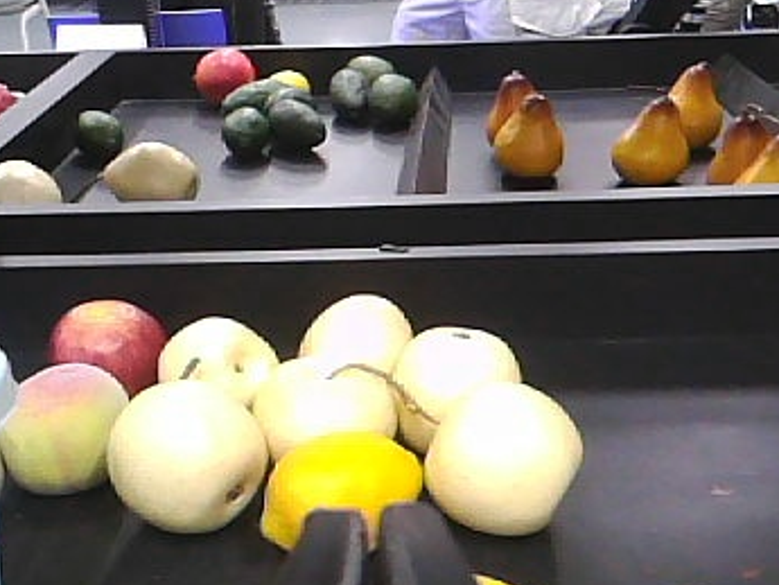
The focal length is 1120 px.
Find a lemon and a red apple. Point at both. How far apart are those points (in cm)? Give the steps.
Lemon: pixel (364, 470), depth: about 57.7 cm
Red apple: pixel (114, 335), depth: about 72.6 cm
Offset across the image: about 17.5 cm
Depth offset = 72.6 - 57.7 = 14.9 cm
Straight-line distance = sqrt(offset across the image^2 + depth offset^2) = sqrt(17.5^2 + 14.9^2) = 23.0 cm
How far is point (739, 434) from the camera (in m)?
0.699
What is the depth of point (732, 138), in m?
1.065
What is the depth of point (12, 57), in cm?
159.5
